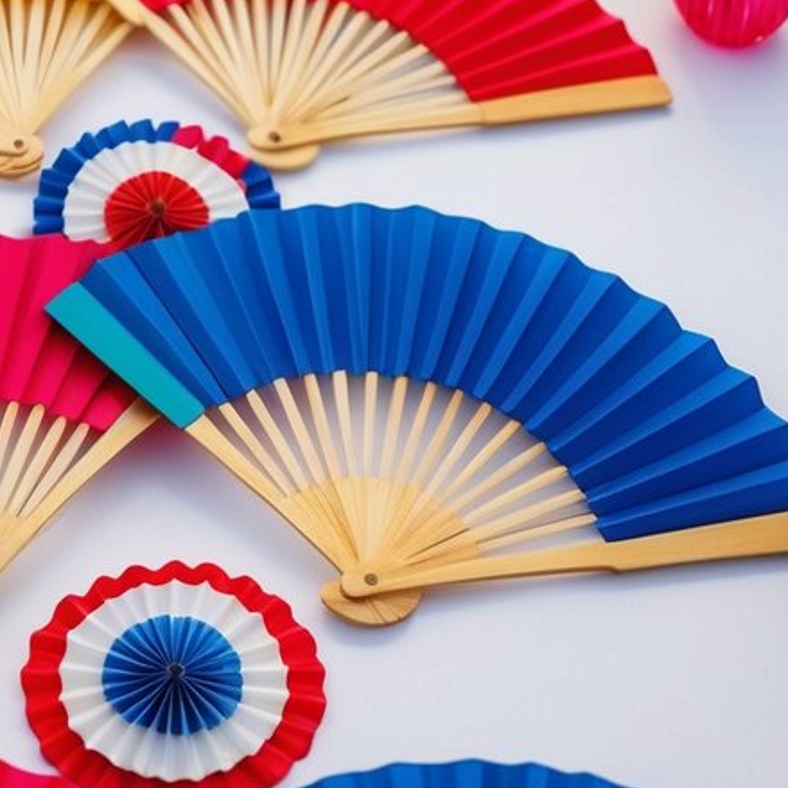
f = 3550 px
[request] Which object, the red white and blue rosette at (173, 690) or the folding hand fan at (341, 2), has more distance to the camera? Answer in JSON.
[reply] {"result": "folding hand fan"}
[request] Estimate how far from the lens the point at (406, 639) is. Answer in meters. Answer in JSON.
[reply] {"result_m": 1.702}
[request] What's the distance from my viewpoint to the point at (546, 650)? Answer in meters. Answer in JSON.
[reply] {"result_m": 1.697}
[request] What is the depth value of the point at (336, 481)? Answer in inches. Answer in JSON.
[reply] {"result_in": 69.0}
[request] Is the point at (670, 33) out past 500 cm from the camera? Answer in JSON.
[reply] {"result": false}
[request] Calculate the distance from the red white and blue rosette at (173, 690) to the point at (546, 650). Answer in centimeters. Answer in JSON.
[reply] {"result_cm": 18.6}
